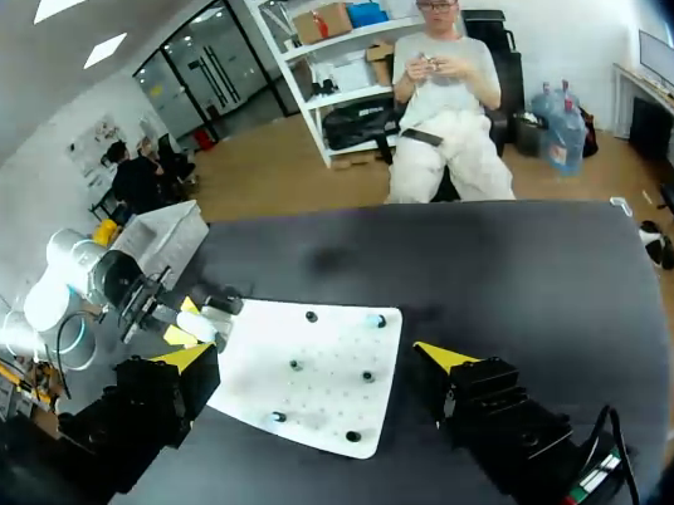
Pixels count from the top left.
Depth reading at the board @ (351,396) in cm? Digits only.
23.1
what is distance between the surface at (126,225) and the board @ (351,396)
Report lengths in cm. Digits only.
347.5
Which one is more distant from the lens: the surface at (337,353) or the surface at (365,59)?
surface at (365,59)
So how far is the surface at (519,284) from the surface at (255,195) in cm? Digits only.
223.4
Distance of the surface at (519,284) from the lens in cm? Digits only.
24.6
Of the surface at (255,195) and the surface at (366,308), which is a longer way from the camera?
surface at (255,195)
